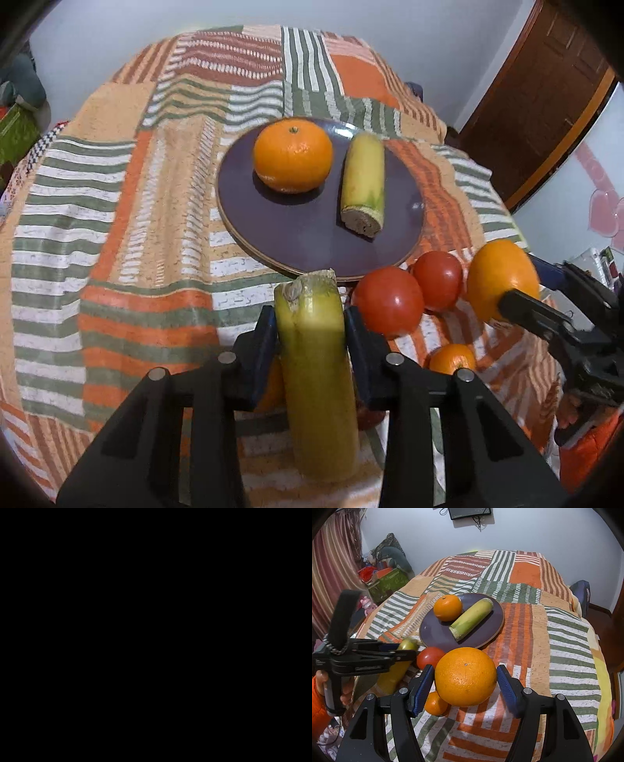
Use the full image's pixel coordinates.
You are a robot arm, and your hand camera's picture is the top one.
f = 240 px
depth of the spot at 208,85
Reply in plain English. Looking through the camera, the spot at 208,85 is about 0.245 metres away.
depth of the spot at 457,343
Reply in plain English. Looking through the camera, the spot at 457,343 is about 0.156 metres away.
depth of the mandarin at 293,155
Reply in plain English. Looking through the camera, the mandarin at 293,155 is about 0.168 metres away.
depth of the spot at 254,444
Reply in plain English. Looking through the camera, the spot at 254,444 is about 0.101 metres away.
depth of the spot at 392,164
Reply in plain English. Looking through the camera, the spot at 392,164 is about 0.237 metres away.
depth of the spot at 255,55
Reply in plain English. Looking through the camera, the spot at 255,55 is about 0.299 metres away.
